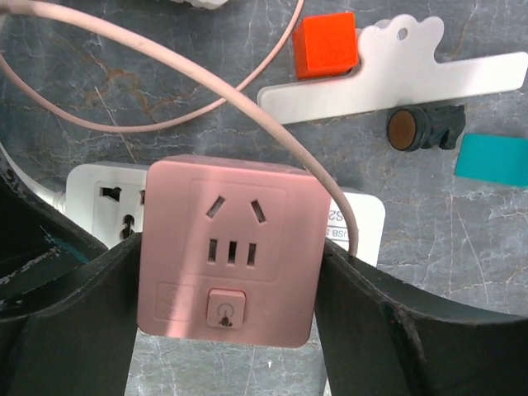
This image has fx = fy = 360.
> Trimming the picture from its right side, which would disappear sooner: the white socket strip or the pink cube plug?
the pink cube plug
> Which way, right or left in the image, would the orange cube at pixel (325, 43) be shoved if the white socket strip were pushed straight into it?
right
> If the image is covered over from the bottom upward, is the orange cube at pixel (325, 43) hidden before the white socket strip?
no
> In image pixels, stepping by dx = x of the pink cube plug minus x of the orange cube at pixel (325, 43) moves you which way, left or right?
left
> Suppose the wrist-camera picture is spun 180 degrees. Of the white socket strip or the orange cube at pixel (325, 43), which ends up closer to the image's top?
the white socket strip
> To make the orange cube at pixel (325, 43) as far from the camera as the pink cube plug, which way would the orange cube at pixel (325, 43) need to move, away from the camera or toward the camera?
toward the camera
